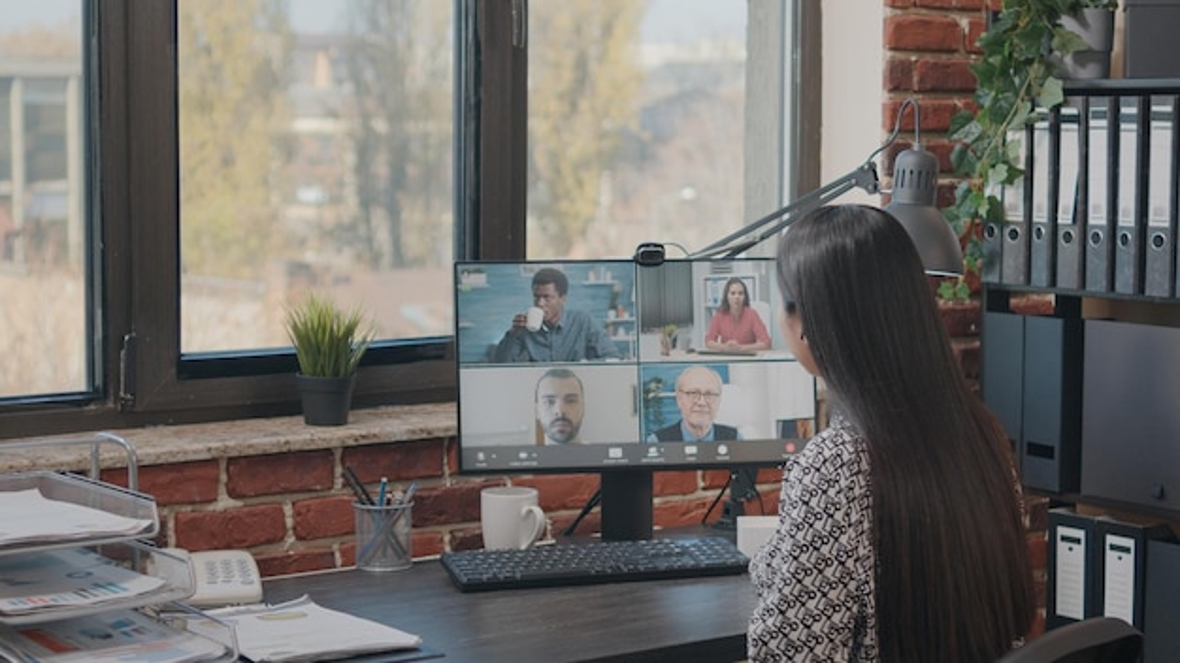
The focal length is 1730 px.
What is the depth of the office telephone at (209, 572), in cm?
242.2
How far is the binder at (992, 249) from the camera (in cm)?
320.5
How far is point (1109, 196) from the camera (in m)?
3.014
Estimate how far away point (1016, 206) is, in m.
3.152
